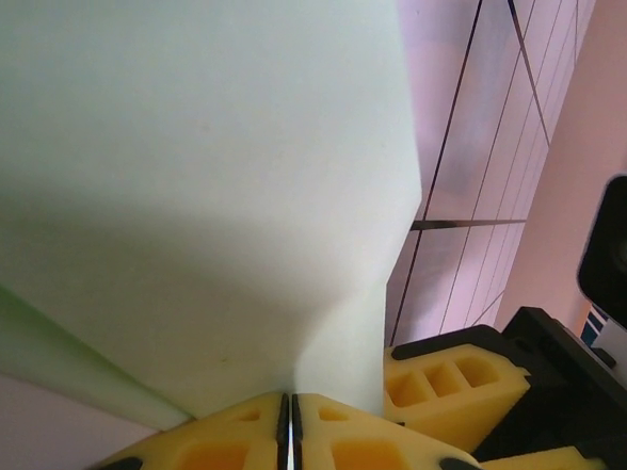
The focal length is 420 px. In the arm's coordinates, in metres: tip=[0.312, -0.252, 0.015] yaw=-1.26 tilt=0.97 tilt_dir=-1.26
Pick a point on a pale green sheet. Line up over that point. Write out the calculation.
Pale green sheet: at (179, 192)
Where the gripper would land: (264, 398)
Offset right in the picture ~ -0.019 m
Offset up in the picture ~ 0.054 m
Picture right, in the arm's axes = (cos(yaw), sin(yaw)) = (cos(-1.26), sin(-1.26)) = (0.306, -0.952)
Picture up, in the arm's axes = (-sin(yaw), cos(yaw)) = (0.952, 0.306)
Move = offset right * picture right + offset up * picture up = -0.019 * (0.306, -0.952) + 0.054 * (0.952, 0.306) = (0.046, 0.035) m
New position = tip + move = (0.312, -0.252) + (0.046, 0.035) = (0.358, -0.217) m
Distance to move = sqrt(0.046**2 + 0.035**2) = 0.058 m
Lined up to begin with (within 0.02 m)? 0.058 >= 0.02, so no
